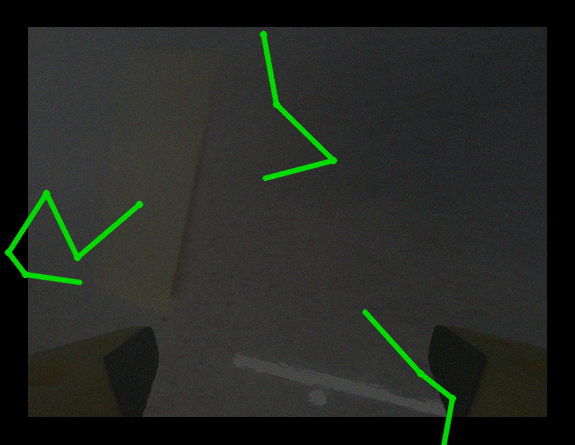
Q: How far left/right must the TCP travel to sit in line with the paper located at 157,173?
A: 104 millimeters left.
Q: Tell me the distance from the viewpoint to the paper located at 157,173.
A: 246 millimeters.
